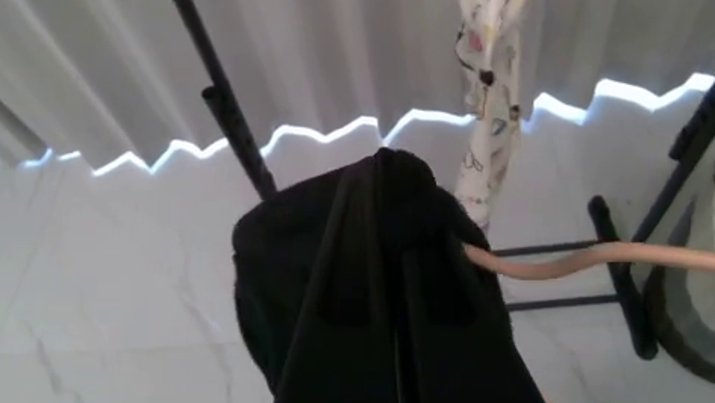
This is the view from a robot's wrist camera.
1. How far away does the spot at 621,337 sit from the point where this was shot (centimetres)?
about 109 centimetres
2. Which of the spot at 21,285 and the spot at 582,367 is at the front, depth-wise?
the spot at 582,367
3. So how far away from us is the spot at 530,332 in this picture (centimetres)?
about 112 centimetres
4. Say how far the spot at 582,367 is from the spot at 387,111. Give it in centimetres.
about 85 centimetres
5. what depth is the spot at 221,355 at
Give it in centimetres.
about 117 centimetres
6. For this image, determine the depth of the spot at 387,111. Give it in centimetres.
about 150 centimetres
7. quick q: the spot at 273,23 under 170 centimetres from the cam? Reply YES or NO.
YES
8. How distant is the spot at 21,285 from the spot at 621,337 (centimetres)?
about 152 centimetres
